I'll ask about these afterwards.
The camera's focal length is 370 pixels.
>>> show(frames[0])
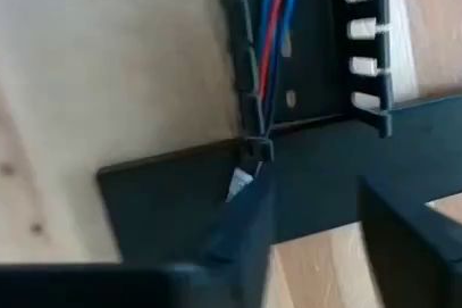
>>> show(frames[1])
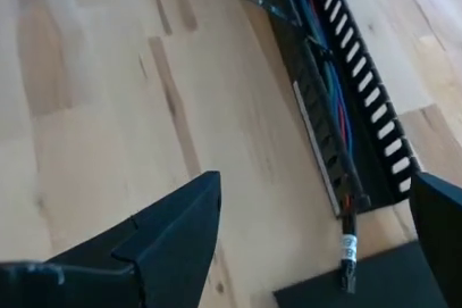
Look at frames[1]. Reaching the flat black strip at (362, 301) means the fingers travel 3.7 centimeters to the right, 12.5 centimeters down and 7.9 centimeters forward.
